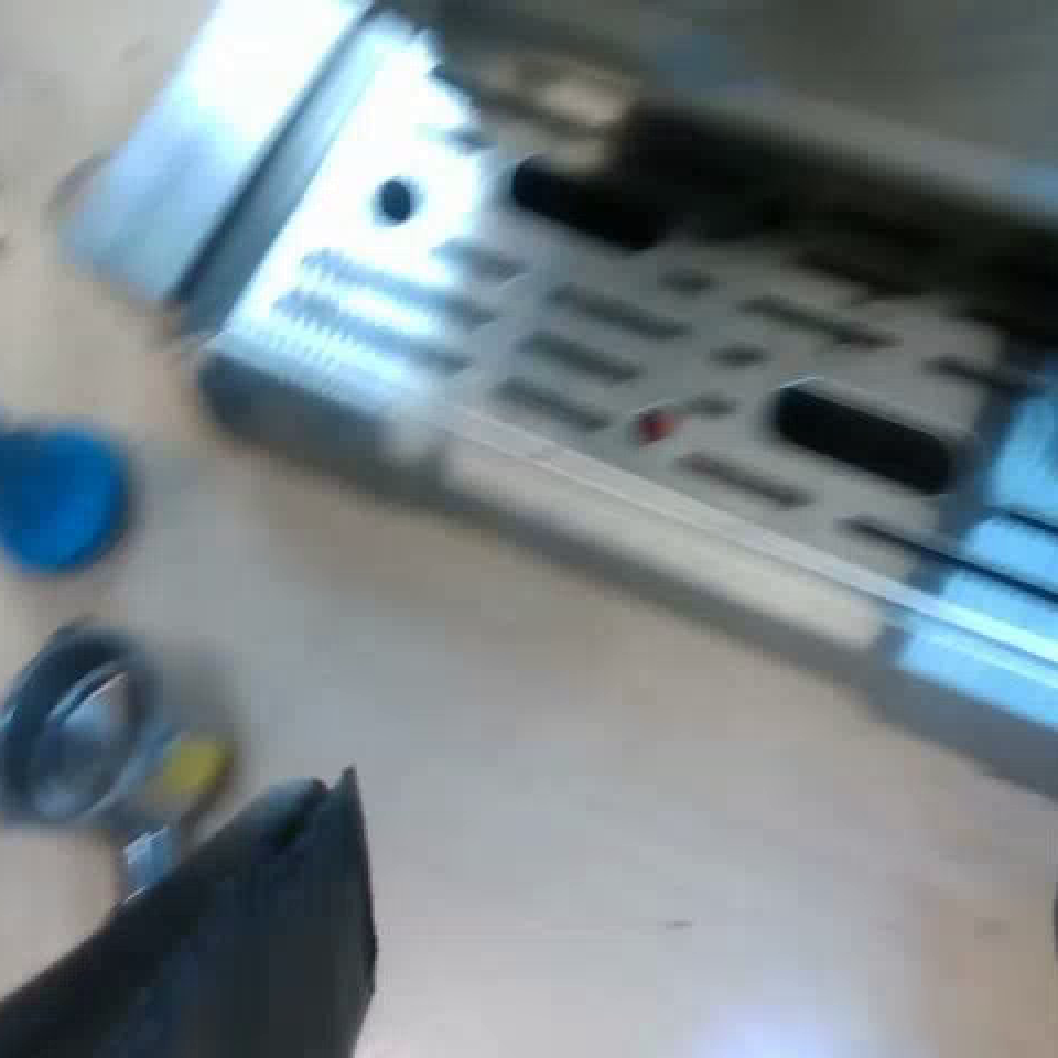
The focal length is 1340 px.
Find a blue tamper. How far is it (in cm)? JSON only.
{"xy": [40, 490], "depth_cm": 43.7}
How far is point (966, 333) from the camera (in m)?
0.355
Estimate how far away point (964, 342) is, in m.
0.354
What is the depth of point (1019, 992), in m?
0.354
